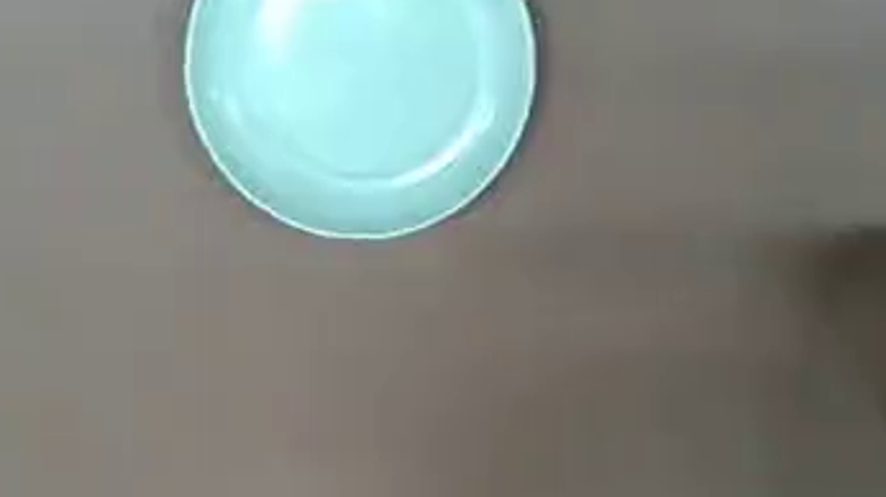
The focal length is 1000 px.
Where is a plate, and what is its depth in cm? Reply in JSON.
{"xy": [359, 29], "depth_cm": 58.0}
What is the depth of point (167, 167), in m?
0.613
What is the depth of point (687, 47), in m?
0.581
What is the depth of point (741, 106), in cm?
58.7
